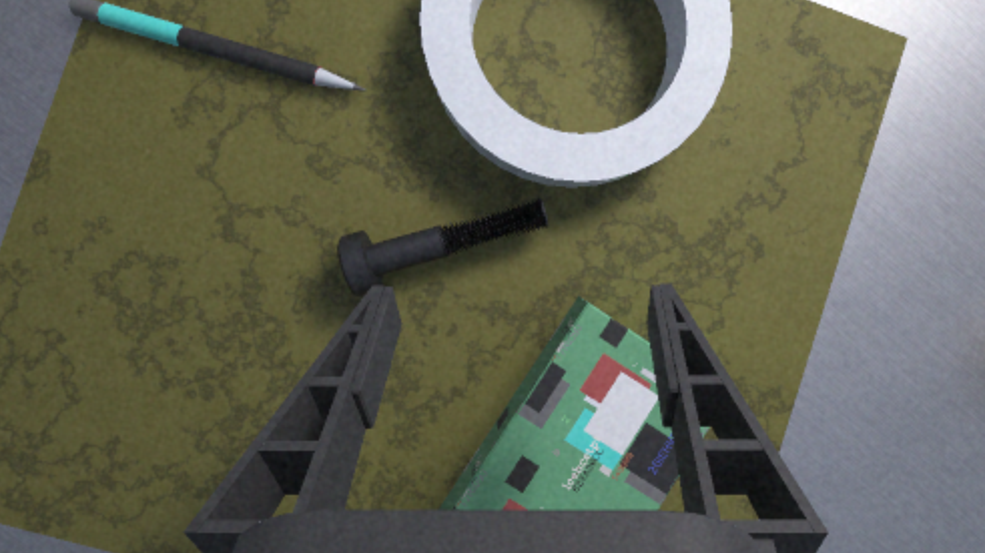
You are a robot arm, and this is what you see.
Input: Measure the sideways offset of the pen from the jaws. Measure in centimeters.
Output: 11.5 centimeters left
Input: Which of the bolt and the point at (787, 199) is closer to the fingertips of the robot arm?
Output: The bolt
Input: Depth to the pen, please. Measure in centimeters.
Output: Roughly 20.7 centimeters
